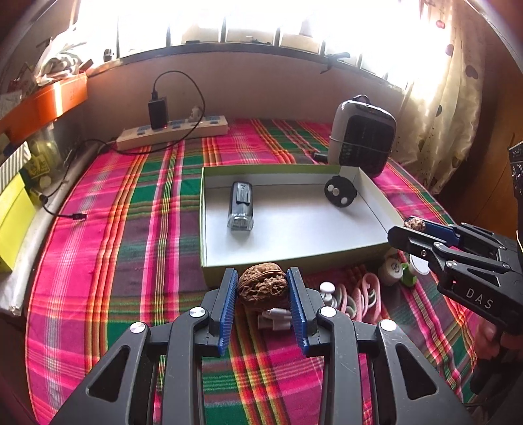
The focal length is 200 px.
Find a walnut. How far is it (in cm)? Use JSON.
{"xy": [262, 285], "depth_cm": 10.3}
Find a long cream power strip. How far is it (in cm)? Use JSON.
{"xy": [211, 126], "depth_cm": 38.1}
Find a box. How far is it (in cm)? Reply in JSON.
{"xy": [298, 229], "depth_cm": 23.0}
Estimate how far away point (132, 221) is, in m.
0.213
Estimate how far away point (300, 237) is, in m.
0.221
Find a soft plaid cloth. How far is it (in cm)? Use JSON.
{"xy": [118, 267], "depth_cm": 16.8}
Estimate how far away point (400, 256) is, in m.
0.214
